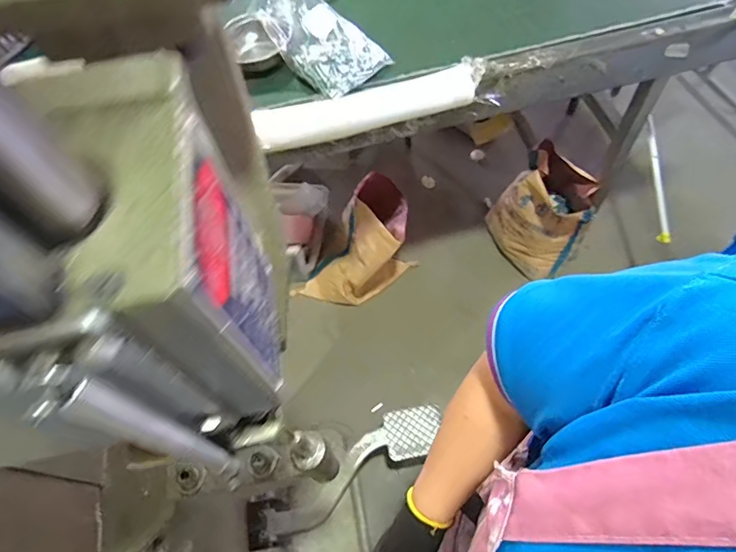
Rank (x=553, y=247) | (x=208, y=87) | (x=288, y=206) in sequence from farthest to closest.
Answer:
(x=288, y=206) > (x=553, y=247) > (x=208, y=87)

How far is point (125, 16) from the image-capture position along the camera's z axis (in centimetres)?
18.4

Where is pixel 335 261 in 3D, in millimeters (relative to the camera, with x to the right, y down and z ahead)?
(-110, -51, 1646)

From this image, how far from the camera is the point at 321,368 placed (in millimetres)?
1503

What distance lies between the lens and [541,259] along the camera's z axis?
5.220 ft

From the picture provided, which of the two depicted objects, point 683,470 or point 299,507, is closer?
point 683,470

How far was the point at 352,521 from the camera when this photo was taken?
4.064 ft

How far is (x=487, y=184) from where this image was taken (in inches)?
82.78

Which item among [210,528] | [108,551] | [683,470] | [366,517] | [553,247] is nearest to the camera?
[683,470]

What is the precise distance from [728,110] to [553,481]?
7.842ft

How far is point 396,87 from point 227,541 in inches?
43.37

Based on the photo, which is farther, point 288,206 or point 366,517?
point 288,206

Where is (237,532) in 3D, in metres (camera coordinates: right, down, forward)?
(-0.317, 0.626, 1.176)

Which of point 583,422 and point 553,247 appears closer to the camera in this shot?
point 583,422

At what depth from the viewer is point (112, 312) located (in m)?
0.12

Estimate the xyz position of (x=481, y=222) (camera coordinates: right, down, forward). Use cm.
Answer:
(42.9, -20.5, 181.0)

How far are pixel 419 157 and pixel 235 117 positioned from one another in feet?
6.18

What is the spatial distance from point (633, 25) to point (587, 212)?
19.69 inches

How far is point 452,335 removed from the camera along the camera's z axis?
1560mm

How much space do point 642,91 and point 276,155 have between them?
94.3cm

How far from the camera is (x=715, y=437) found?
0.18m

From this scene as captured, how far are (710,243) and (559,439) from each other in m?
1.85

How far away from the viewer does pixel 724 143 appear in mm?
2048
